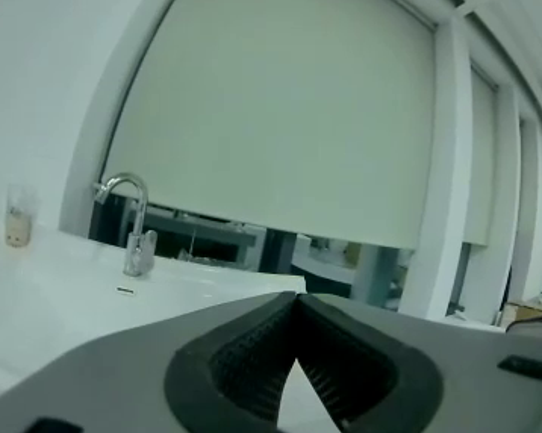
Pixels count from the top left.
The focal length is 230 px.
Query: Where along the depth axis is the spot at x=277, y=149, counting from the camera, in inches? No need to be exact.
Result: 31 inches
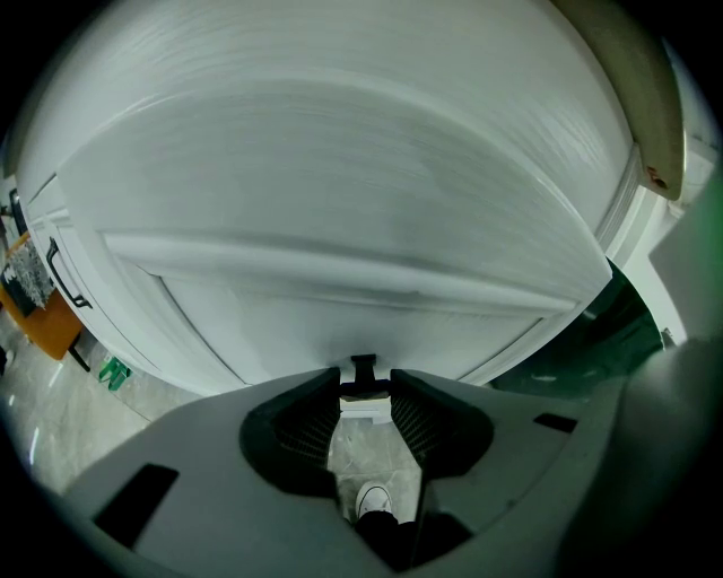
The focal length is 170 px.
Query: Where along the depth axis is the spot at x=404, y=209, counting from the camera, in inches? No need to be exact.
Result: 2 inches
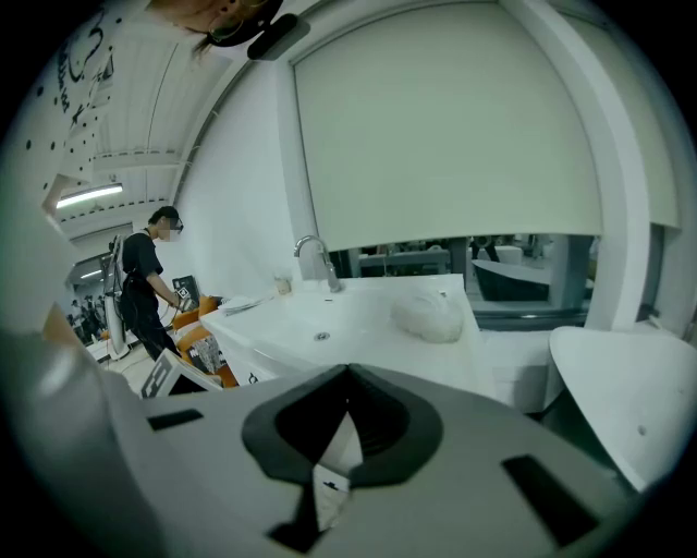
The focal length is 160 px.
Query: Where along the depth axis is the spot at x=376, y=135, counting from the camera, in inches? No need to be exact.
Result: 25 inches
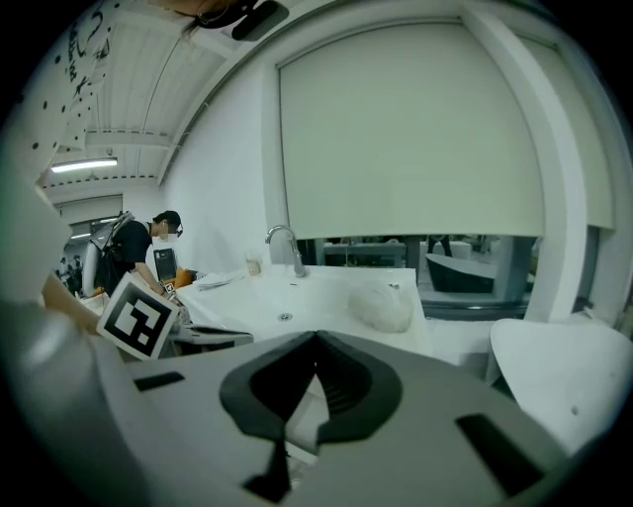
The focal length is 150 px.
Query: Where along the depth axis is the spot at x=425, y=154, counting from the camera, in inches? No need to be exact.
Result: 20 inches
